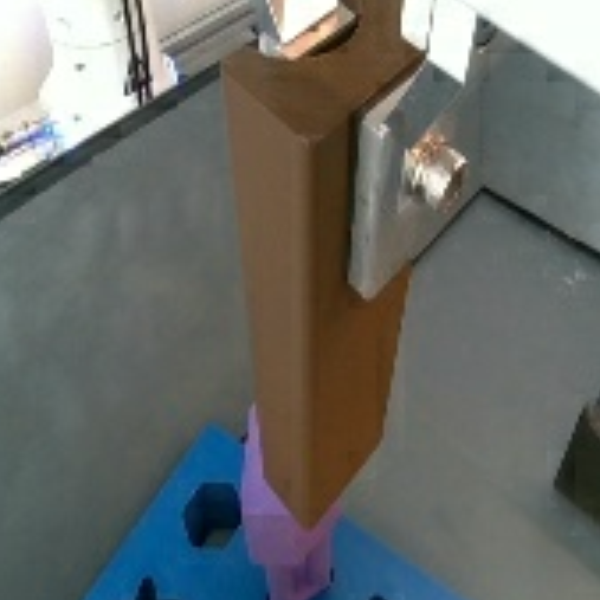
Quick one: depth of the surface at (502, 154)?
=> 25.4 in
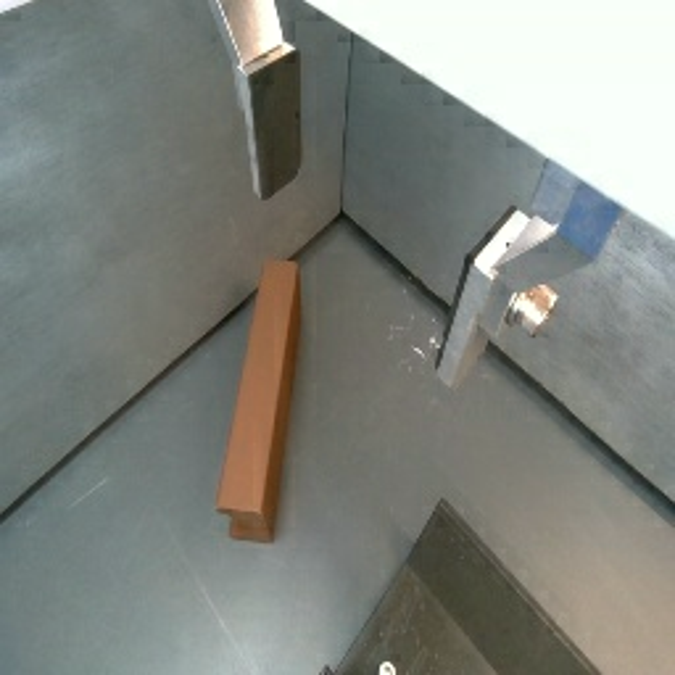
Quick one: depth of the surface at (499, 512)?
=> 11.2 in
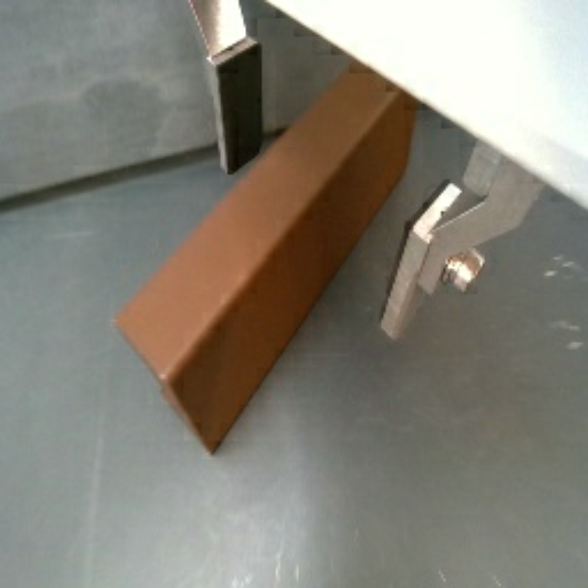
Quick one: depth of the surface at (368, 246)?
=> 6.9 in
